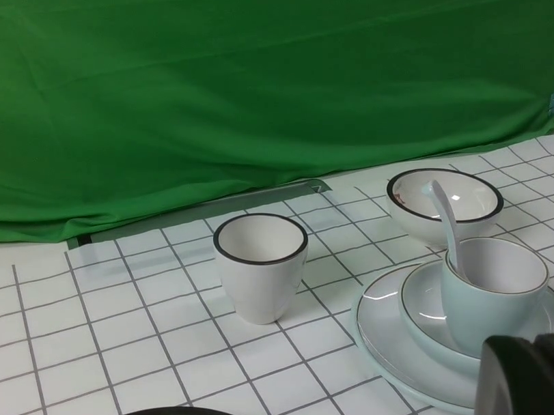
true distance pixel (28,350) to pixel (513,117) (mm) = 675
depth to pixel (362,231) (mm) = 650
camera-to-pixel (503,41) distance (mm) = 786
